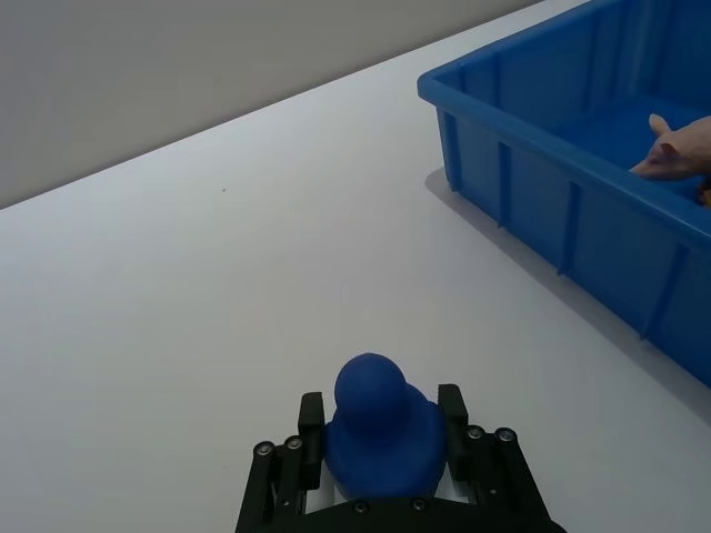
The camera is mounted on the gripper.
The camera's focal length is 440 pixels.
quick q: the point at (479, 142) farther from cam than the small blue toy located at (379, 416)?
yes
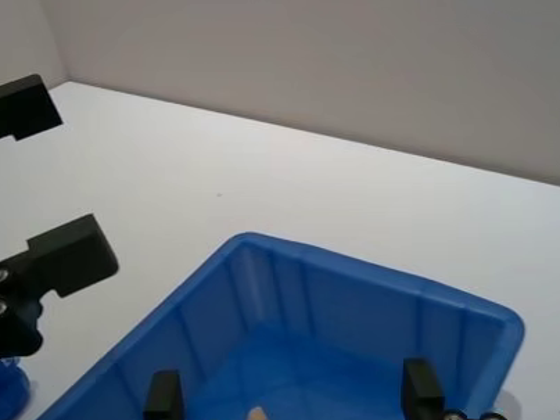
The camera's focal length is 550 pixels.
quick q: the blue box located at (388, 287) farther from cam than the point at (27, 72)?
no
